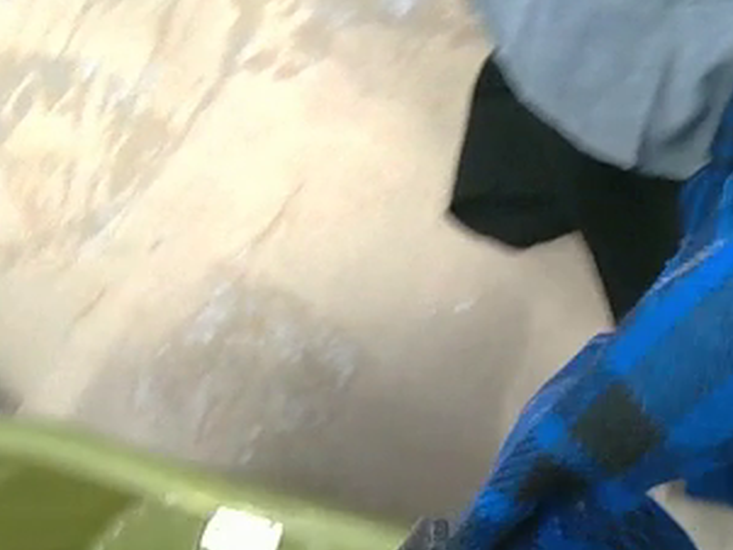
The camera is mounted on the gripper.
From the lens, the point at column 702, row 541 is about 0.359 meters away.
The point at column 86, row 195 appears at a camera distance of 0.448 meters.
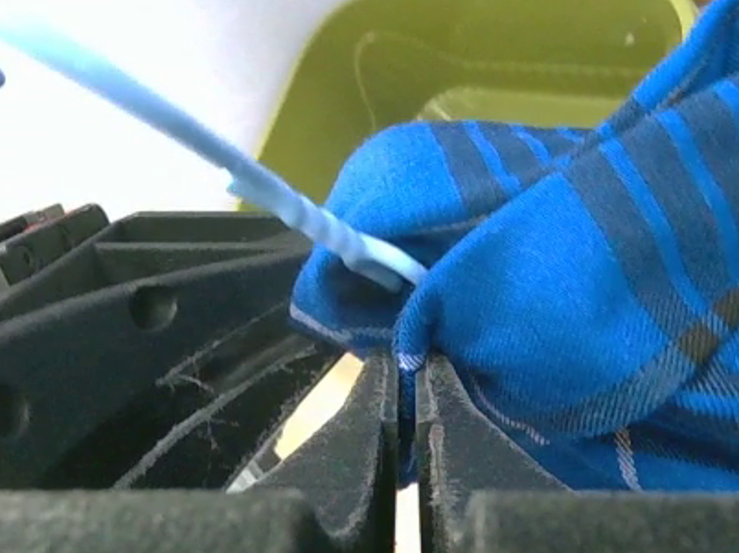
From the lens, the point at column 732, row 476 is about 0.140 meters away.
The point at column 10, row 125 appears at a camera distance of 0.556 meters.
